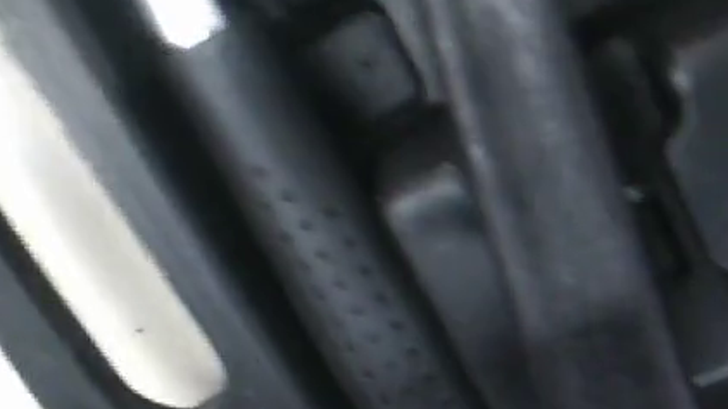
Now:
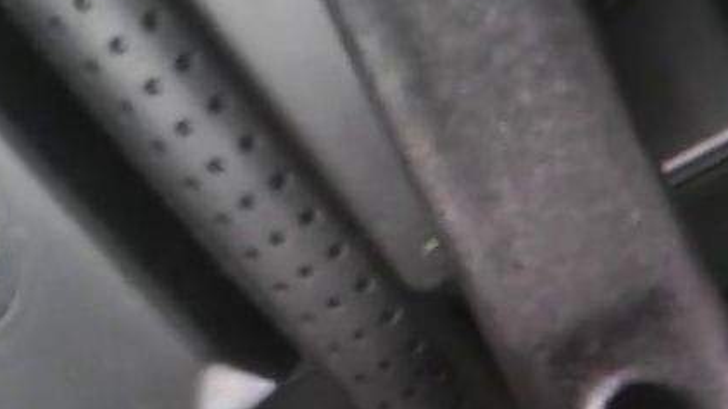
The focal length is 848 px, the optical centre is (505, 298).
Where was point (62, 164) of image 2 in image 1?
[280, 345]
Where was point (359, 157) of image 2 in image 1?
[491, 360]
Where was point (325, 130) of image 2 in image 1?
[471, 340]
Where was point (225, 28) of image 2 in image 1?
[416, 273]
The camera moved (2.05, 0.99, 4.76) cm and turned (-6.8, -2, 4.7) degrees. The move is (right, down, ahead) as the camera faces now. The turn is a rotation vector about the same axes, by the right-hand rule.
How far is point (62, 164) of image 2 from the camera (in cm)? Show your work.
In image 1: (280, 345)
Lens distortion: small
With the camera's turn undone = (280, 345) rotated by (6.8, 2, -4.7) degrees = (312, 261)
Disparity in x = 312 - 62 = 250 px
Pixels from centre = 312 - 505 = -193 px
Depth = (focal length · move right - pixels from centre · move ahead) / disparity = (848 · 2.05 - (-193) · 4.76) / 250 = (1738.4 - (-918.68)) / 250 = 2657.08 / 250 = 10.6 cm
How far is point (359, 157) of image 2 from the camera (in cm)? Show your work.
In image 1: (491, 360)
Lens distortion: small
With the camera's turn undone = (491, 360) rotated by (6.8, 2, -4.7) degrees = (522, 259)
Disparity in x = 522 - 359 = 163 px
Pixels from centre = 522 - 505 = 17 px
Depth = (focal length · move right - pixels from centre · move ahead) / disparity = (848 · 2.05 - 17 · 4.76) / 163 = (1738.4 - 80.92) / 163 = 1657.48 / 163 = 10.2 cm
